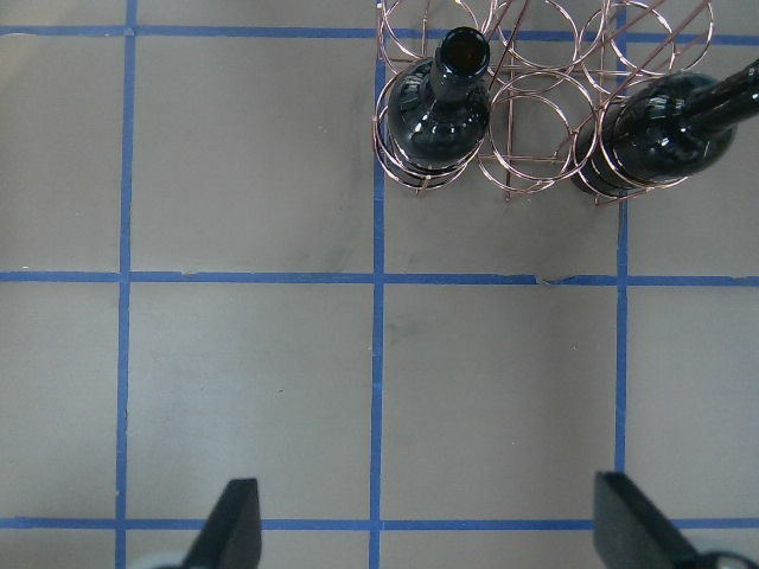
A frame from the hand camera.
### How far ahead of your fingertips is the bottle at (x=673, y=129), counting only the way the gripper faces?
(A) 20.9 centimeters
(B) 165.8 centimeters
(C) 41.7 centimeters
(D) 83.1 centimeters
A

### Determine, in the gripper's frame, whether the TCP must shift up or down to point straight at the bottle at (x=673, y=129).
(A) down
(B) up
B

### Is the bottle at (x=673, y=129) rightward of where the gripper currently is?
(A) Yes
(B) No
A

